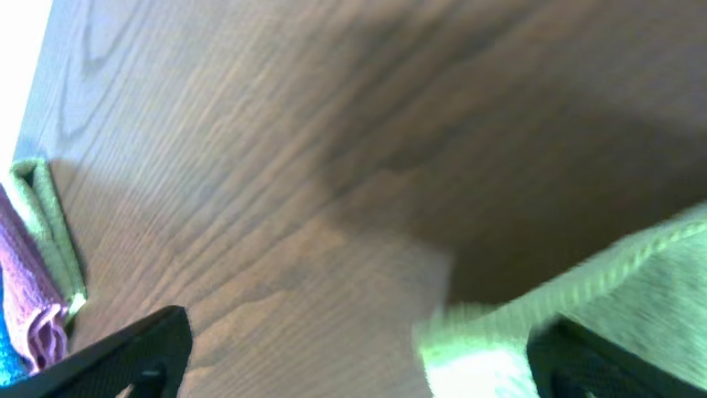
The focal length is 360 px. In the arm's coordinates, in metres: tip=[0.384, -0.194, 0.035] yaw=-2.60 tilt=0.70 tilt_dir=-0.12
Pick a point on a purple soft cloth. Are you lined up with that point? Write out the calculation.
Purple soft cloth: pixel (35, 309)
Going straight down, the gripper lands at: (416, 288)
Error right in the picture ≈ -0.308 m
Error up in the picture ≈ -0.064 m
Picture right, in the arm's axes = (cos(yaw), sin(yaw)) = (cos(-2.60), sin(-2.60)) = (-0.857, -0.516)
Picture up, in the arm's axes = (-sin(yaw), cos(yaw)) = (0.516, -0.857)
Move = error right × picture right + error up × picture up = -0.308 × (-0.857, -0.516) + (-0.064) × (0.516, -0.857) = (0.231, 0.214) m
New position = tip + move = (0.384, -0.194) + (0.231, 0.214) = (0.615, 0.020) m
Length of the move = √(0.231² + 0.214²) = 0.315 m
Lined up (within 0.02 m)? 0.315 ≥ 0.02, so no
